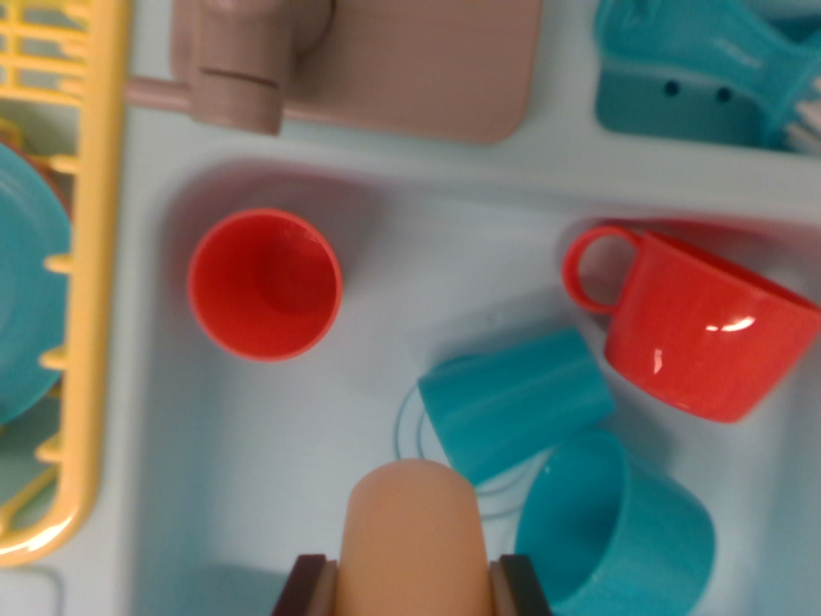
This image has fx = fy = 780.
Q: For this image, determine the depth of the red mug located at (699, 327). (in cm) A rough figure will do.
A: Approx. 22 cm
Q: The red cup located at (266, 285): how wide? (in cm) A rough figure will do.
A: Approx. 4 cm
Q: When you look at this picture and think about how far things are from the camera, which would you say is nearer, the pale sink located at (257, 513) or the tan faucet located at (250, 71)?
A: The tan faucet
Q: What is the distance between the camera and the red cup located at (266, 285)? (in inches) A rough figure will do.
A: Approx. 10 in
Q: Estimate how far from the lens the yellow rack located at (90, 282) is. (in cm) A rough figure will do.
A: Approx. 20 cm
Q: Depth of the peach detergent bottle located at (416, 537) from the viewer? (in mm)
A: Approx. 149 mm
